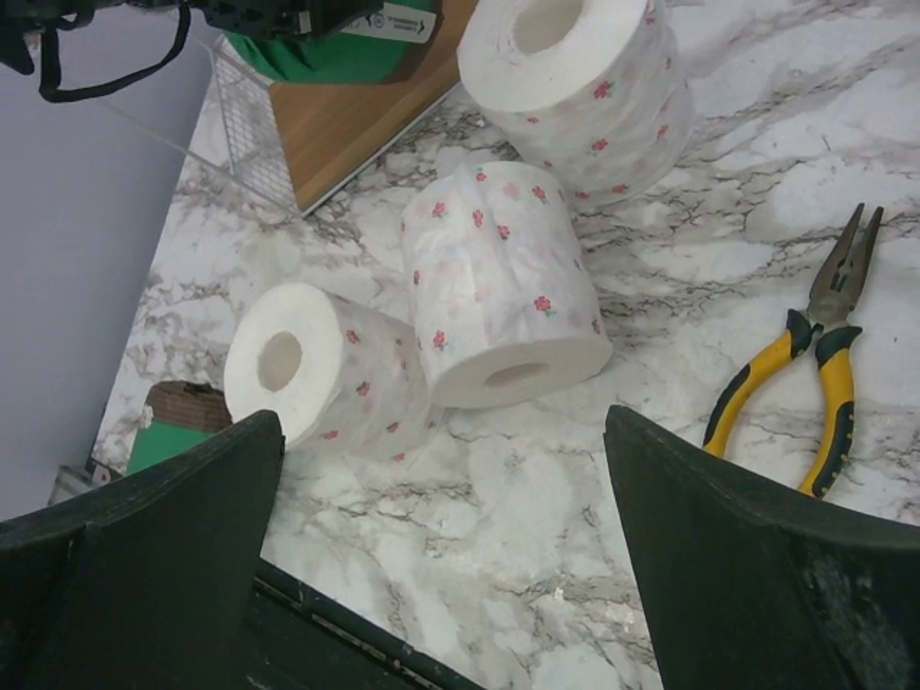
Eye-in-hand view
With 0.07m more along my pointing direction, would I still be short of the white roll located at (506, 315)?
Yes

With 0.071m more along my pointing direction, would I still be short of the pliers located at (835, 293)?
Yes

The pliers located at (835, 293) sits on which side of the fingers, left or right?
Relative to the end effector, the pliers located at (835, 293) falls on the right.

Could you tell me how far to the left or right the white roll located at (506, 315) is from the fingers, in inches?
With respect to the gripper tips, the lateral displacement of the white roll located at (506, 315) is 1.1in right.

